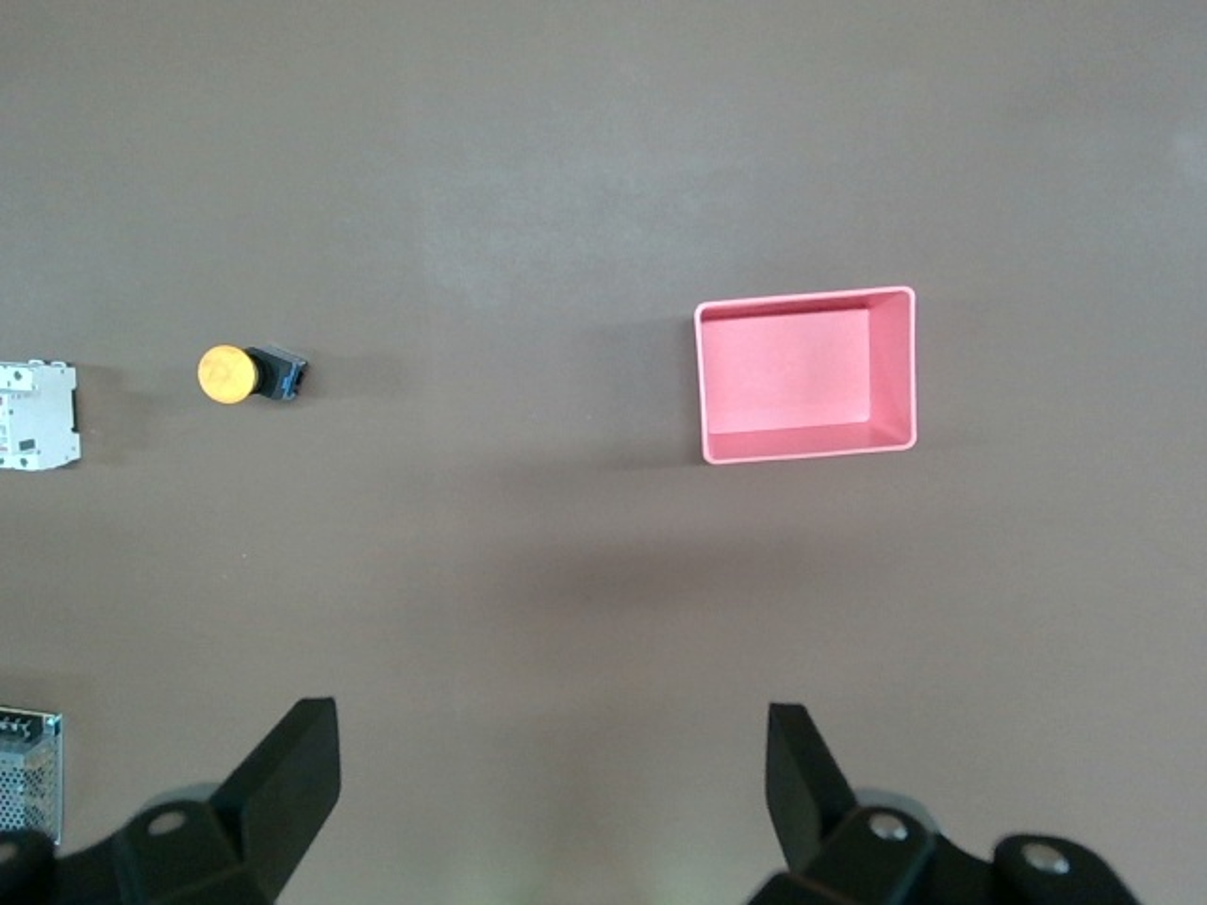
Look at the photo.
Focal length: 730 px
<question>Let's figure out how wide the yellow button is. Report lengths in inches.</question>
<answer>1.5 inches</answer>
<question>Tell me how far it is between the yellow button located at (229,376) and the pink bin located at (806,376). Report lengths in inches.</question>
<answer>16.1 inches</answer>
